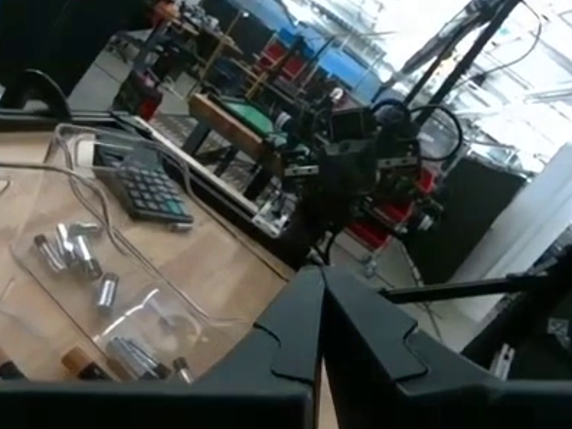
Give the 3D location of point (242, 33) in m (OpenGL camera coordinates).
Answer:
(-0.474, 1.983, -5.078)

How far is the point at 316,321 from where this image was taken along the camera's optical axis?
7.6 centimetres

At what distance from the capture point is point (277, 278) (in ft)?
2.282

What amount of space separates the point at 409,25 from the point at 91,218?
519.3 centimetres

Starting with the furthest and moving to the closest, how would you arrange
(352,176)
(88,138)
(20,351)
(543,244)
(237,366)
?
(543,244), (88,138), (352,176), (20,351), (237,366)

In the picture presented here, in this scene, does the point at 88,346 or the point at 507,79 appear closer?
the point at 88,346

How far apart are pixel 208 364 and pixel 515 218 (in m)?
4.919

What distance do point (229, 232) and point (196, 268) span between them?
0.599ft

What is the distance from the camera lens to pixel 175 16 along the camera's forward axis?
16.526 feet

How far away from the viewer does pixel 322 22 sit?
5.117 m

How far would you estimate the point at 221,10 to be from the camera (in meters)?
5.091

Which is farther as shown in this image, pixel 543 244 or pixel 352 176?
pixel 543 244

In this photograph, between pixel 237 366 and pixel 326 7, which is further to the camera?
pixel 326 7

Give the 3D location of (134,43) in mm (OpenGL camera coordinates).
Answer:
(-1687, 1905, -5147)

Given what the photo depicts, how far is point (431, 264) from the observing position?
207.23 inches

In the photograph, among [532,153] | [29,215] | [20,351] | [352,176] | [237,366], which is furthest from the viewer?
[532,153]

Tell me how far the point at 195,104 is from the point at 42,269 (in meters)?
1.575

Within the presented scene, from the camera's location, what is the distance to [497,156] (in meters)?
5.223

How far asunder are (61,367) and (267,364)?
0.305 metres

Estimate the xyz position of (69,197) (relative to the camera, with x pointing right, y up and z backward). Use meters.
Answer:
(-0.238, 0.018, -0.510)

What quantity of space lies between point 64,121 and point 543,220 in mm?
4692

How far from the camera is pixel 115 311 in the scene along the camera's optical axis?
1.308 feet

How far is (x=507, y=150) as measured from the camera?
515.1cm
